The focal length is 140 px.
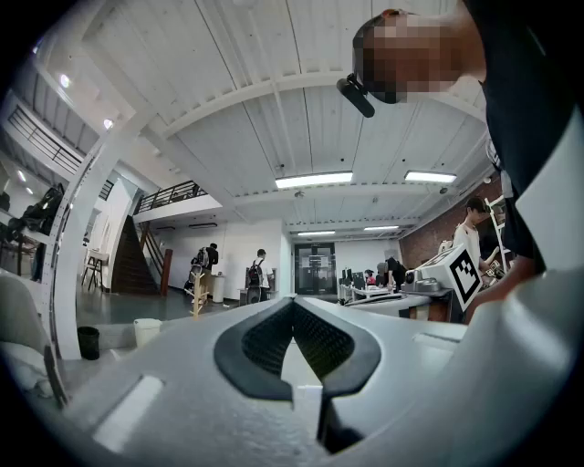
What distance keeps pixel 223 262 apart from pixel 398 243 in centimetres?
743.4

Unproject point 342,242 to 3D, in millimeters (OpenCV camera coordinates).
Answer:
(2237, 460, 5911)

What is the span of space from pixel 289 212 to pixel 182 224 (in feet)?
15.134

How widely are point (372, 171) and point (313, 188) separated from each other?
1.320 meters

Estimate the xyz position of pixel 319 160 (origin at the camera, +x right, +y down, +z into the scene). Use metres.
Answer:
(0.494, -1.281, 2.296)

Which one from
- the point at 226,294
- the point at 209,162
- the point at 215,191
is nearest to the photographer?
the point at 209,162

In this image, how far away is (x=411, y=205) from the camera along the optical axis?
11.916 feet

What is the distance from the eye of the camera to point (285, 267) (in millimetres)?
4599

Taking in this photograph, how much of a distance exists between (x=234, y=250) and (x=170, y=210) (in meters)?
2.750

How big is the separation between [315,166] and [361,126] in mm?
1063

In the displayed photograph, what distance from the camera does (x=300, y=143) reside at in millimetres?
1971

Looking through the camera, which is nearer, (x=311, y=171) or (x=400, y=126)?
(x=400, y=126)

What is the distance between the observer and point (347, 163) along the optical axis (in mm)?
2323

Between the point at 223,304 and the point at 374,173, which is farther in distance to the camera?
the point at 223,304

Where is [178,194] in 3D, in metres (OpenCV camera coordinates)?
(-4.548, -1.487, 4.482)

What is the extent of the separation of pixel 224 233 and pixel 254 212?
143.9cm

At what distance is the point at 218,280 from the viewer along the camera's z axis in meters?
3.599

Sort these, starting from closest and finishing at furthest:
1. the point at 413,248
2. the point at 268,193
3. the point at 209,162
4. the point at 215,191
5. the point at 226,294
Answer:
1. the point at 209,162
2. the point at 215,191
3. the point at 268,193
4. the point at 226,294
5. the point at 413,248

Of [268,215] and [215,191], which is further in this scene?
[268,215]

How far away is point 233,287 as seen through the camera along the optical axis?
3.960 meters

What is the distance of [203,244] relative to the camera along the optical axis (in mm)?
4611

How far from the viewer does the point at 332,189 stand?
9.629 ft

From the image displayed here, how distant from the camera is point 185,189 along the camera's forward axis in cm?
443.2
